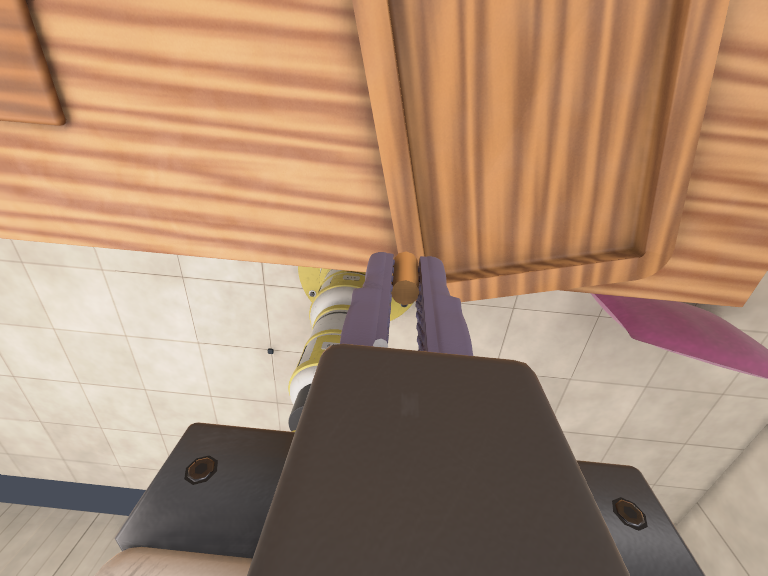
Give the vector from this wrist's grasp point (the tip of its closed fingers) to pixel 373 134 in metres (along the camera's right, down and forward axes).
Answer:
(-0.020, -0.135, 0.156)

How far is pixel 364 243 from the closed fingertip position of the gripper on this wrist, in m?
0.216

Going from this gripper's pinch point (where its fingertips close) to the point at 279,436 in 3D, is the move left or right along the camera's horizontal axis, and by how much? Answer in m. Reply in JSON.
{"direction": "left", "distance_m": 0.029}

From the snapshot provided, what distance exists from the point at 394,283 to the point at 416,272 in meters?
0.015

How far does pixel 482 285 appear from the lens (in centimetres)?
36.6

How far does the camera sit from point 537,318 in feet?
4.095

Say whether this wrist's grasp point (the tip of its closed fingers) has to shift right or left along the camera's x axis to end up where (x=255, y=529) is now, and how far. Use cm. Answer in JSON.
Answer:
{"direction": "left", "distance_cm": 2.8}

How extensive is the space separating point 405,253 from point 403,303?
30 mm

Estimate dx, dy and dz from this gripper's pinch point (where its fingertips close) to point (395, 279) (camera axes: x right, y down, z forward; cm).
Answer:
(-0.5, 0.5, -2.2)

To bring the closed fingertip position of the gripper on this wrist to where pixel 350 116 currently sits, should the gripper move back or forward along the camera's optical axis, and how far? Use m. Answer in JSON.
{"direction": "forward", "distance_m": 0.150}

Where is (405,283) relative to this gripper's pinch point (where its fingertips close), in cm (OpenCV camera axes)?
(-0.1, 0.7, -2.6)

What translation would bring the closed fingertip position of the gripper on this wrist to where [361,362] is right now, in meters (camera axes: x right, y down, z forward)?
(-0.013, 0.019, -0.121)

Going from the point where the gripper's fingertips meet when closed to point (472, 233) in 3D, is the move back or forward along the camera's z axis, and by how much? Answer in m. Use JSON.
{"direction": "forward", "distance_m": 0.193}

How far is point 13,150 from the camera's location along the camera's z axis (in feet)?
1.156

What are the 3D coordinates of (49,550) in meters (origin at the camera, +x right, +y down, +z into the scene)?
(-1.850, 1.452, 1.913)

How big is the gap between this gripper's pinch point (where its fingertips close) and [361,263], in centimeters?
22.5

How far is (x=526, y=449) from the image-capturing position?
3.7 centimetres

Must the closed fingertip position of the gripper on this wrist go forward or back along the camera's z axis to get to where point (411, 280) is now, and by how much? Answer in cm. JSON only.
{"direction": "back", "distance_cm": 2.5}

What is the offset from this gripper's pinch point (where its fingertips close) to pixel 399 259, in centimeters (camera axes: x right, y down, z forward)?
(-0.3, -0.5, -0.7)
